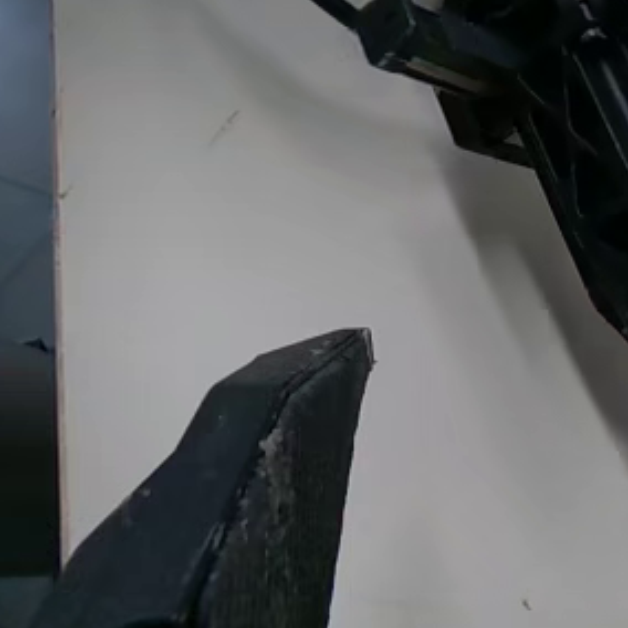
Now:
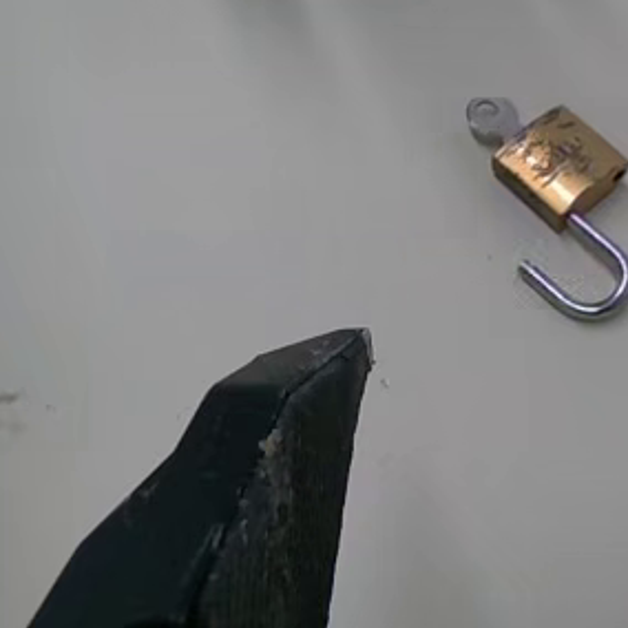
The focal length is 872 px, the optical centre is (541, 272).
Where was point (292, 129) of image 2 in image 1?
[417, 323]
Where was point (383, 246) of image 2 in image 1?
[510, 453]
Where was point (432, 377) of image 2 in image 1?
[565, 604]
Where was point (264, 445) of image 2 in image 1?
on the gripper
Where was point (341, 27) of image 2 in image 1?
[464, 217]
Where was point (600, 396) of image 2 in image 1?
out of view
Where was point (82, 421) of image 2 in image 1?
out of view
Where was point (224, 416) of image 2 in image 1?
on the gripper
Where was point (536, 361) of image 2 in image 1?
out of view
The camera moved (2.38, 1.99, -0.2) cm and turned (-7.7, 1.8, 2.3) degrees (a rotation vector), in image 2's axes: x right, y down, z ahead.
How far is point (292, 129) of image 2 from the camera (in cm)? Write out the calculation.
In image 1: (417, 323)
Lens distortion: small
Corrected for the turn = (417, 323) rotated by (7.7, -1.8, -2.3) degrees = (389, 211)
Disparity in x = 389 - 292 = 97 px
Pixels from centre = 389 - 541 = -152 px
Depth = (focal length * move right - pixels from centre * move ahead) / disparity = (872 * 2.38 - (-152) * (-0.2)) / 97 = (2075.36 - 30.4) / 97 = 2044.96 / 97 = 21.1 cm
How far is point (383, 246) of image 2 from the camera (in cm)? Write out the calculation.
In image 1: (510, 453)
Lens distortion: small
Corrected for the turn = (510, 453) rotated by (7.7, -1.8, -2.3) degrees = (488, 335)
Disparity in x = 488 - 383 = 105 px
Pixels from centre = 488 - 541 = -53 px
Depth = (focal length * move right - pixels from centre * move ahead) / disparity = (872 * 2.38 - (-53) * (-0.2)) / 105 = (2075.36 - 10.6) / 105 = 2064.76 / 105 = 19.7 cm
